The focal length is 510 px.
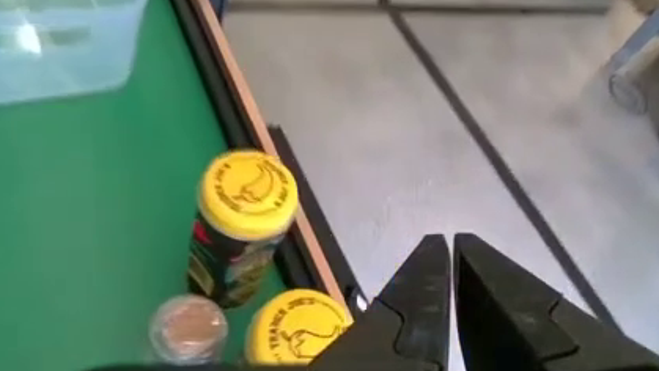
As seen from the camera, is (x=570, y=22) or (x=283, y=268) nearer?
(x=283, y=268)

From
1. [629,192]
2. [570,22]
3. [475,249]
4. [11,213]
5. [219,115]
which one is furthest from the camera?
[570,22]

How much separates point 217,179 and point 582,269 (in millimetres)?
1592

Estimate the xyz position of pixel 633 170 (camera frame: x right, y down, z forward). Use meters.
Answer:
(1.248, -0.061, 1.964)

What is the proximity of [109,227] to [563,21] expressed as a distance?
2.73 meters

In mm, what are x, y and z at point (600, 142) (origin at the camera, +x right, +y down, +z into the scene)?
(1129, -180, 2010)

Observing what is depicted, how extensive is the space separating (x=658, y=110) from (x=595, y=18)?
69.8 centimetres

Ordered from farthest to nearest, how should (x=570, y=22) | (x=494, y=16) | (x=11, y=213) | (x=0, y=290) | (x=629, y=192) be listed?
1. (x=570, y=22)
2. (x=494, y=16)
3. (x=629, y=192)
4. (x=11, y=213)
5. (x=0, y=290)

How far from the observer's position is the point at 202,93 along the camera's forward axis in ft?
1.45

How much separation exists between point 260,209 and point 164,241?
12.2 centimetres

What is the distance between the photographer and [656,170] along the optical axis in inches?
79.39

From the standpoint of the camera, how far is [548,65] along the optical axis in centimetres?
222.6

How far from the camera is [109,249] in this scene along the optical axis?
343mm

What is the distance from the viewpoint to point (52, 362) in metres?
0.30

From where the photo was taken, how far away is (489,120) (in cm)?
186.2

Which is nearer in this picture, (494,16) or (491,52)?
(491,52)

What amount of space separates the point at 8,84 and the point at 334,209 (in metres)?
1.09

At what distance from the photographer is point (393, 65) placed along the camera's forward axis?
1871 mm

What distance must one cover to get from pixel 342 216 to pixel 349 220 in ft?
0.08

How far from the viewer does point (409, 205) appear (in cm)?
150.9

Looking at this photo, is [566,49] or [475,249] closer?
[475,249]

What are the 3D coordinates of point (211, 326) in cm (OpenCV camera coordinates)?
(-5.9, 7.2, 27.2)

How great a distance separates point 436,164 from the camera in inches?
64.74
